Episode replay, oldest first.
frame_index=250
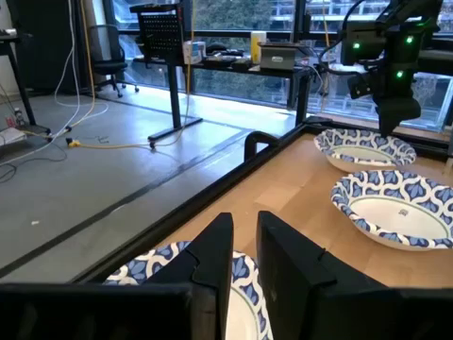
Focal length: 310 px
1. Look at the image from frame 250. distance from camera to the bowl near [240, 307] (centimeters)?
31.2
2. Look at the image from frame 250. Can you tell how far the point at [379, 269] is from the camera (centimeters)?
37.2
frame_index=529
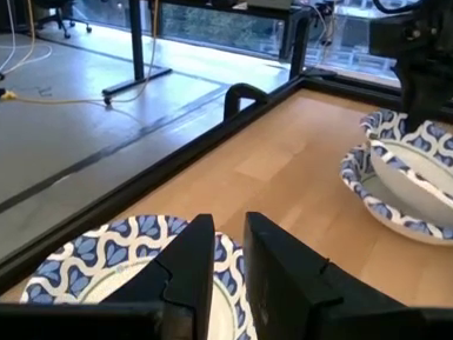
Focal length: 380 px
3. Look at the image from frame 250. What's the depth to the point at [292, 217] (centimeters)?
46.7
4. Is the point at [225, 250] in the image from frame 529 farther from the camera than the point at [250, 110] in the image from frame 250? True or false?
false
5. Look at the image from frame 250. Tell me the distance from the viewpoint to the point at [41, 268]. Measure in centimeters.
149.8
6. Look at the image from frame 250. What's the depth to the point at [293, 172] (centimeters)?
59.4
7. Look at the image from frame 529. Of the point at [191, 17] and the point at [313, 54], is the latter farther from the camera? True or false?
false
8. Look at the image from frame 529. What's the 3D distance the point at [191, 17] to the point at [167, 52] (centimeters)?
41.6
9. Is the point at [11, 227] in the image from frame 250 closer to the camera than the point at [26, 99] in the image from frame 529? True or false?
true
